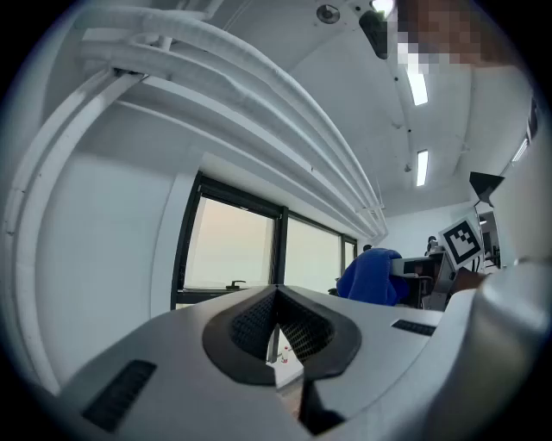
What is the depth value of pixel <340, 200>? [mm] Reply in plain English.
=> Maybe 1565 millimetres.
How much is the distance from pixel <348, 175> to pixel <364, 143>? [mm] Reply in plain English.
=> I get 1352 millimetres.
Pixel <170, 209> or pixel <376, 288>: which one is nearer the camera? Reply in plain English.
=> Pixel <376, 288>, by the look of it.
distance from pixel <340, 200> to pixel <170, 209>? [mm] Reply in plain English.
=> roughly 1709 millimetres
